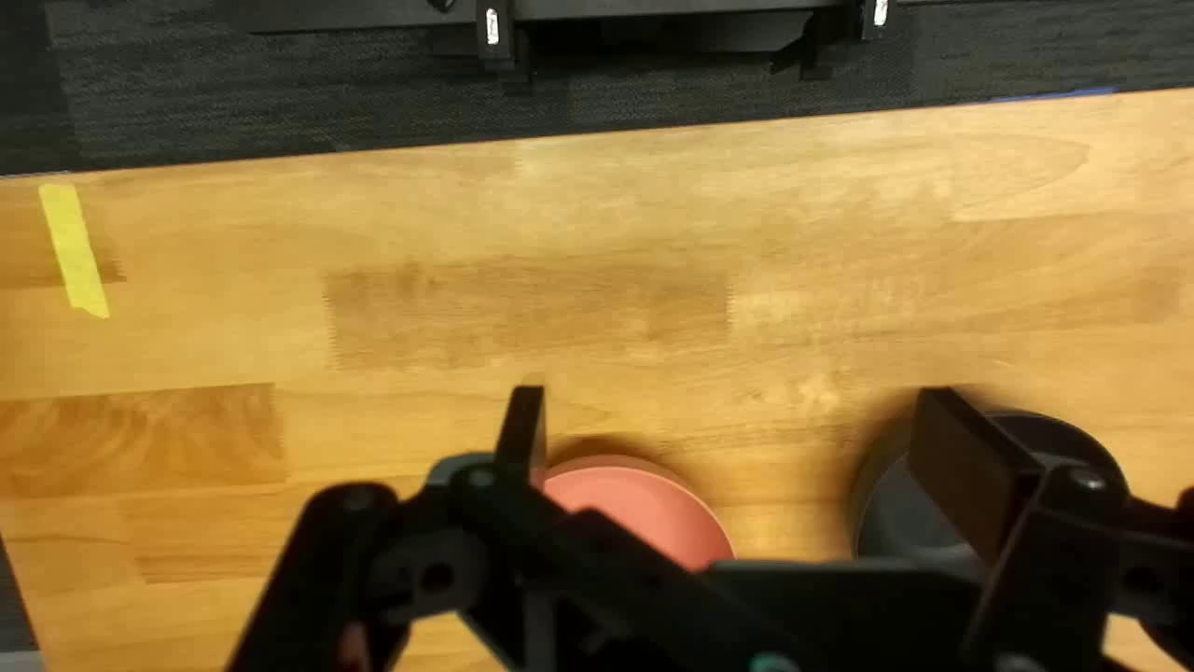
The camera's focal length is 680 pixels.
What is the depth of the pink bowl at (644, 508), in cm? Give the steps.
Actual size: about 12.1 cm
Edges: (565, 464), (730, 545)
Size in the image = sqrt((730 - 565)^2 + (545 - 464)^2) = 184 px
Depth = focal length * actual size / size in the image = 680 * 12.1 / 184 = 44.7 cm
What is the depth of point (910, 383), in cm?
46.9
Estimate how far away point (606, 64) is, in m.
1.14
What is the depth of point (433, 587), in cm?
11.4
